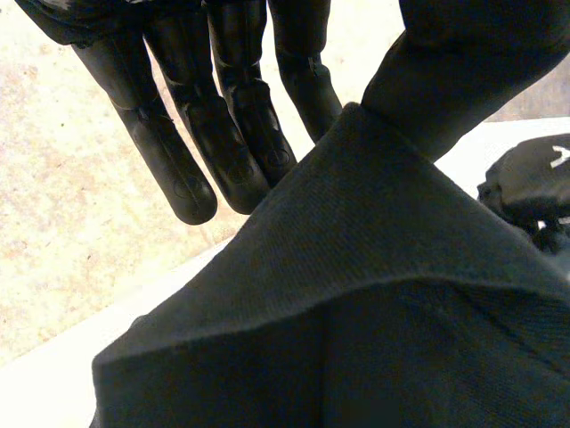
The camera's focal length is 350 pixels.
Q1. Range to the point at (49, 130)? Give it in cm.
A1. 56.0 cm

Q2. Is the point at (350, 23) further away from the camera than the point at (110, 248)?
A2. yes

Q3. The point at (10, 234) vs the point at (51, 405), which is nearer the lens?
A3. the point at (51, 405)

Q4. How far is the point at (33, 137) from me, looking through this camera? Give it in cm.
A4. 55.2 cm

Q5. Let me know the depth of the point at (149, 188). Give it in cm.
A5. 65.1 cm

